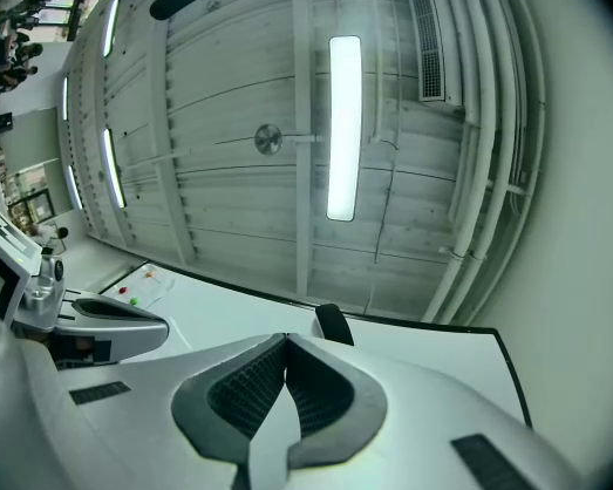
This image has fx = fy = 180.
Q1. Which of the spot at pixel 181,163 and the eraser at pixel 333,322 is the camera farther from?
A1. I'd go with the spot at pixel 181,163.

